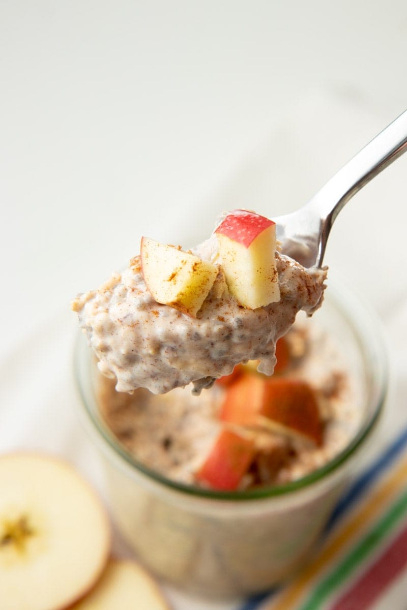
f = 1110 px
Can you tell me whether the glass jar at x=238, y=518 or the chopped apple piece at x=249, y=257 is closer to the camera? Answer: The chopped apple piece
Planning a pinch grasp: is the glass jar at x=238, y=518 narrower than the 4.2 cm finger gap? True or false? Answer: False
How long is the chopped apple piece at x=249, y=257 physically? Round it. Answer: About 2 cm
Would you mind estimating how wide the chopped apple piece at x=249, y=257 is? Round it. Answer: About 1 cm
